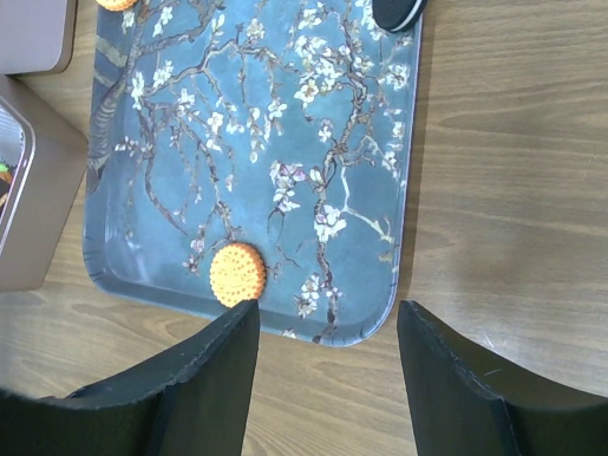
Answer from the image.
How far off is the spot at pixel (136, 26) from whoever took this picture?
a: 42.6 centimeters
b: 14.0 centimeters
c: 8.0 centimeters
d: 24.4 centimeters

a

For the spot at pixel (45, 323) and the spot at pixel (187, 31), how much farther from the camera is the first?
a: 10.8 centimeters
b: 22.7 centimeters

a

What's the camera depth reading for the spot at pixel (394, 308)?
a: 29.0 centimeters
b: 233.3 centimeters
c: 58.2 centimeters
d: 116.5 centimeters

a

